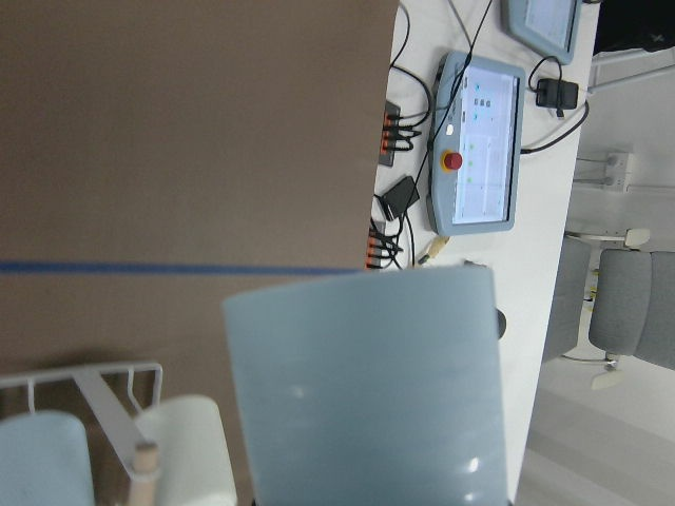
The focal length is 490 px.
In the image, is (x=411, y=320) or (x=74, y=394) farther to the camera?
(x=74, y=394)

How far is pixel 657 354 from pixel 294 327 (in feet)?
7.21

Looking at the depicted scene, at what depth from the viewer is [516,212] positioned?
3.232 feet

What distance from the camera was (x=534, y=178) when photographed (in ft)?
3.31

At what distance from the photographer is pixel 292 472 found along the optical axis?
3.83 inches

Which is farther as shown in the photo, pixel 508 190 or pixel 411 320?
pixel 508 190

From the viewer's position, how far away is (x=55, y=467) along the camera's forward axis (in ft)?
1.02

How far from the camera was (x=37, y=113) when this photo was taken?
0.37 metres

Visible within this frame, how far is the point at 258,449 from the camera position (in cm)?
10.3

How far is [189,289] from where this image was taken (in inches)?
18.61

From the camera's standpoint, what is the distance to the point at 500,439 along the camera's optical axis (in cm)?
10.1

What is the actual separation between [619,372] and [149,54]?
80.26 inches

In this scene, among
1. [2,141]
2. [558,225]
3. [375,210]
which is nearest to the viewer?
[2,141]

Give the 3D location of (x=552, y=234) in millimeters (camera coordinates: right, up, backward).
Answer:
(476, 38, -1088)

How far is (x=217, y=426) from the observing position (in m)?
0.39

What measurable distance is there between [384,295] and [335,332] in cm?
1.1

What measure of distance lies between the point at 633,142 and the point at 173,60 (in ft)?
7.45

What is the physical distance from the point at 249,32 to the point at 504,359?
0.86 metres

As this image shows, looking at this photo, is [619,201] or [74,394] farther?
[619,201]

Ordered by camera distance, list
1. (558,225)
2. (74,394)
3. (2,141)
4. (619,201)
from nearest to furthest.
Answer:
(2,141), (74,394), (558,225), (619,201)

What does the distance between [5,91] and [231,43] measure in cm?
19.3

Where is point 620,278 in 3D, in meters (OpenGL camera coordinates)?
(1.104, -0.108, -1.908)

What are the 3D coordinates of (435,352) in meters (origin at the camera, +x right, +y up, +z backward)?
(0.018, -0.019, -0.093)
